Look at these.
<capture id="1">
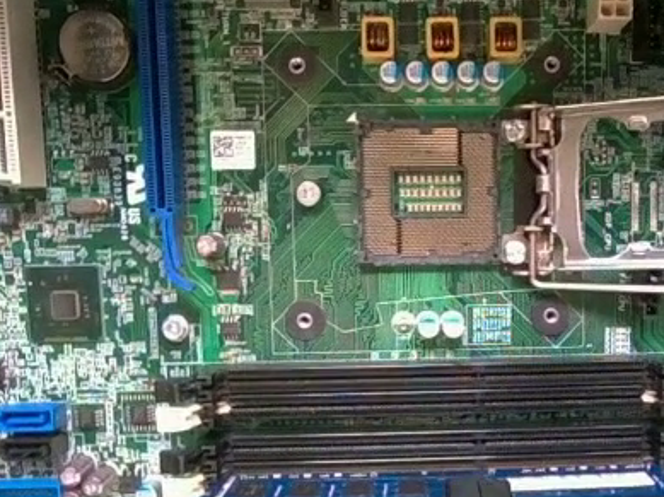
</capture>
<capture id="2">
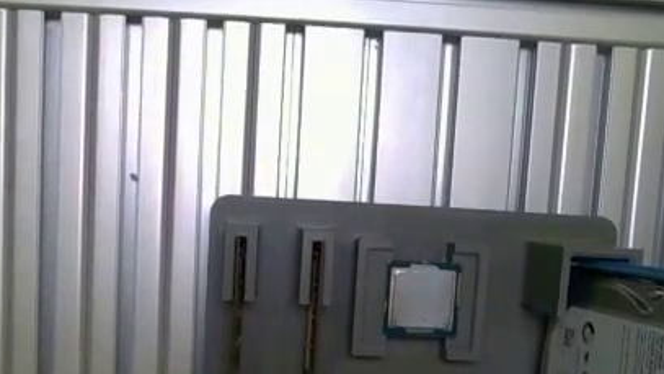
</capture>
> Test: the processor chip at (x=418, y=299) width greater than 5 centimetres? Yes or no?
no
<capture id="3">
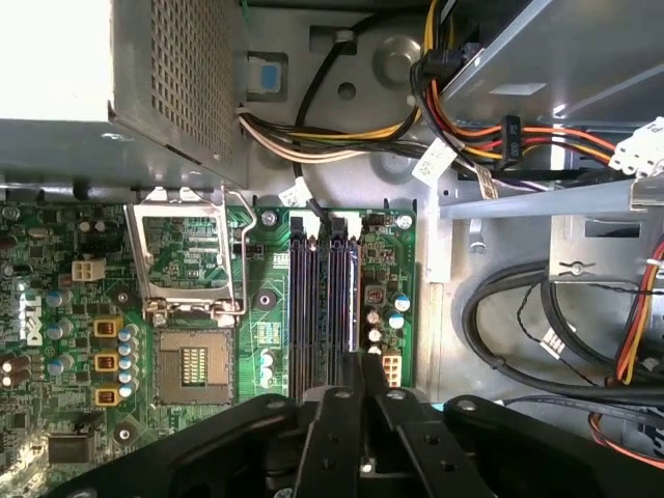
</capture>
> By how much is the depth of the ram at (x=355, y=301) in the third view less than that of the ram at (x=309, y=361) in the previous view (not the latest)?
12 centimetres
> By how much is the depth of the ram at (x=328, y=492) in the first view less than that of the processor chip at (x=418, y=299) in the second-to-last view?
12 centimetres
